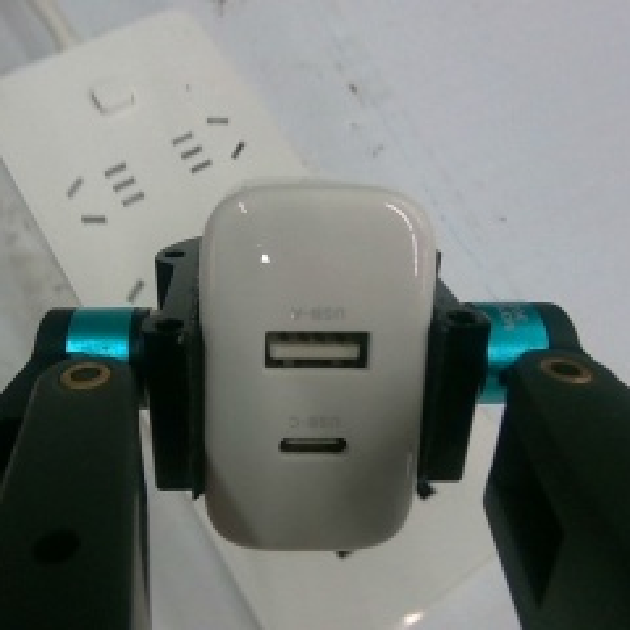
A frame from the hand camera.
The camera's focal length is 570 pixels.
**Okay, and how long is the white charger at pixel [318, 250]?**
around 60 millimeters

**What's the minimum gripper opening that fits around the white charger at pixel [318, 250]?**
Somewhere near 34 millimeters.

**Compute the depth of the white charger at pixel [318, 250] in camera coordinates.**
Maybe 86 millimeters.

